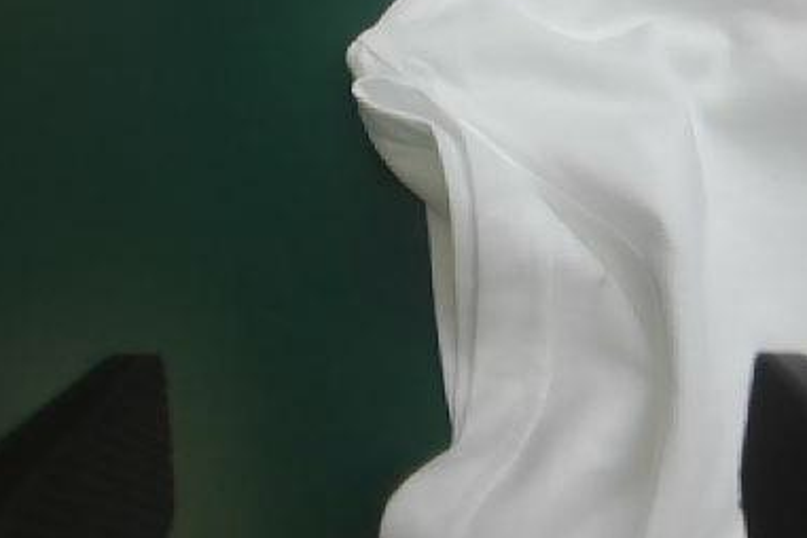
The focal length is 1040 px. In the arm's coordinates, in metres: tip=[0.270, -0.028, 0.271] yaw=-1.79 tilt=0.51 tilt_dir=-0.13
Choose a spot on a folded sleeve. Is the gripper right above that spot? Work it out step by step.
Folded sleeve: at (524, 331)
Where the gripper would land: (495, 353)
Offset right in the image ≈ 0.009 m
Offset up in the image ≈ 0.006 m
Image right, in the arm's axes = (cos(yaw), sin(yaw)) = (cos(-1.79), sin(-1.79)) = (-0.217, -0.976)
Image up, in the arm's axes = (-sin(yaw), cos(yaw)) = (0.976, -0.217)
Move = offset right × image right + offset up × image up = 0.009 × (-0.217, -0.976) + 0.006 × (0.976, -0.217) = (0.004, -0.010) m
Goal = tip + move = (0.270, -0.028) + (0.004, -0.010) = (0.274, -0.038) m
Distance to move = √(0.004² + (-0.010)²) = 0.011 m
Lined up (within 0.02 m)? 0.011 < 0.02, so yes
